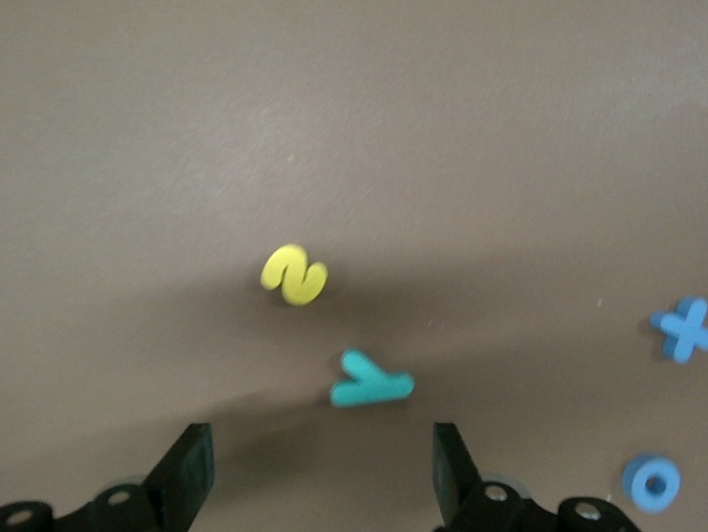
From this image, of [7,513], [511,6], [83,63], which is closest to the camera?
[7,513]

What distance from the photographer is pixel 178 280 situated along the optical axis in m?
0.19

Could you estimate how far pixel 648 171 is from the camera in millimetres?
210

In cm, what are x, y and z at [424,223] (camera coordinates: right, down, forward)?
(3.0, -1.9, 19.8)

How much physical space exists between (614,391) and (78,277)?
245 millimetres

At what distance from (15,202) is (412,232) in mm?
160

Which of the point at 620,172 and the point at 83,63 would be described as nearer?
the point at 83,63

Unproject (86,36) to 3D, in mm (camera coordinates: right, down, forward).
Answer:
(-104, -89, 174)

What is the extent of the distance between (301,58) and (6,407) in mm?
186

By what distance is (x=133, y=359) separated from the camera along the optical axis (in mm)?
186

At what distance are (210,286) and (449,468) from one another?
4.61 inches

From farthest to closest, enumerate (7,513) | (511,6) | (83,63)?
(511,6)
(83,63)
(7,513)

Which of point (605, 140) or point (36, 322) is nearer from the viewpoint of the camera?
point (36, 322)

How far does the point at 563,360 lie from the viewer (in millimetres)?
212

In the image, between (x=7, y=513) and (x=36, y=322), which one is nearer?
(x=7, y=513)

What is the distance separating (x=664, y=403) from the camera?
220mm

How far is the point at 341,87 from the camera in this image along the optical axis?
0.618 ft

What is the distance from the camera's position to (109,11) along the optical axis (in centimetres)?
17.5

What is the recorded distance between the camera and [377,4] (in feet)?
0.61

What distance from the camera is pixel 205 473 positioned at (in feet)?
0.48

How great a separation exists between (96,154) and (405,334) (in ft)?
0.48

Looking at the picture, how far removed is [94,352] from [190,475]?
8.2 centimetres

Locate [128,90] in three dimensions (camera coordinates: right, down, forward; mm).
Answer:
(-89, -69, 178)
